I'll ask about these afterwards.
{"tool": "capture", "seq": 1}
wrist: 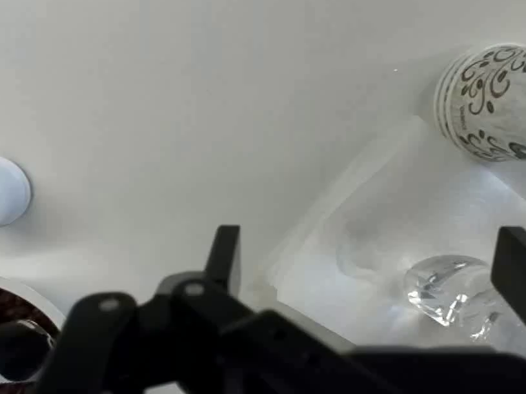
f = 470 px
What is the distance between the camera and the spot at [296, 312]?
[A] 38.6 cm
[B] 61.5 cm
A
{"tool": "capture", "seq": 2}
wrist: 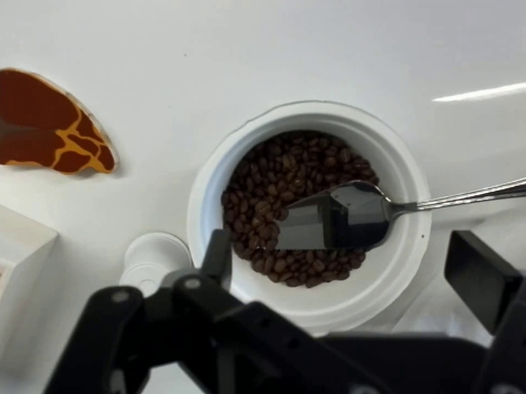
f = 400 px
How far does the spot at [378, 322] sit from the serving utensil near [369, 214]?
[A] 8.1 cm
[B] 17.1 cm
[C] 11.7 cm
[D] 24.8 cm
C
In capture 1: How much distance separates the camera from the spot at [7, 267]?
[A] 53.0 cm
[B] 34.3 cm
B
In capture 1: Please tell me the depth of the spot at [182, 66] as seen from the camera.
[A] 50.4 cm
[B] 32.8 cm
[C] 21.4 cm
B
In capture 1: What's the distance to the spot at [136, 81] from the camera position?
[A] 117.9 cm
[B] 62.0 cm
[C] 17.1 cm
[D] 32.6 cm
D
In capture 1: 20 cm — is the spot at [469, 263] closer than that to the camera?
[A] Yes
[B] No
B
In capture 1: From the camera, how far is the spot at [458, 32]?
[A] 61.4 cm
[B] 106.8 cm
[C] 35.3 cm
C
